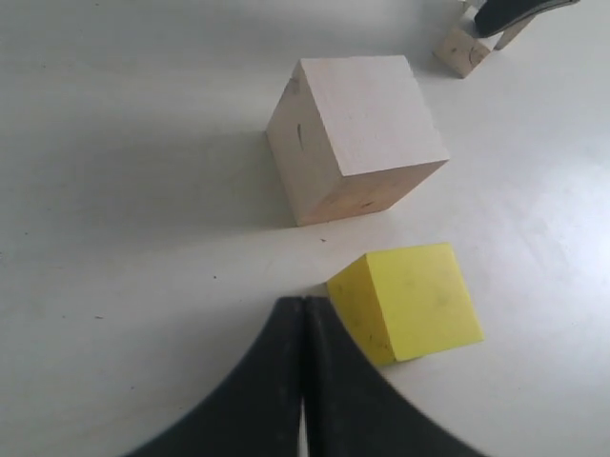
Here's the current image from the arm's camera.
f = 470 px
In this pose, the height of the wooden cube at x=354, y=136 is 8.1 cm.
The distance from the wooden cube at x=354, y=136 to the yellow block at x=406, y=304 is 9.9 cm.
